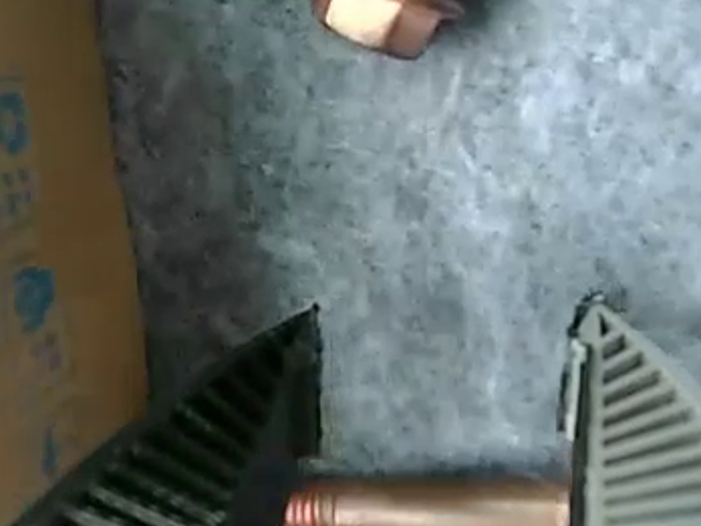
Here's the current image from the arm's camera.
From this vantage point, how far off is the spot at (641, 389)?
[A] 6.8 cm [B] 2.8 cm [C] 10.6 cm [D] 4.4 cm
[C] 10.6 cm
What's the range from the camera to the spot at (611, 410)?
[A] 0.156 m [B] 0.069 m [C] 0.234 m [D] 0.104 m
[D] 0.104 m
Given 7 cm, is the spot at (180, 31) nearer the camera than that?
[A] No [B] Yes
[A] No
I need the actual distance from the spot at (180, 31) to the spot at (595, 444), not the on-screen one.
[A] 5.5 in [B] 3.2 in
[B] 3.2 in
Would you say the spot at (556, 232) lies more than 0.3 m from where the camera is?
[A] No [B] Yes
[A] No
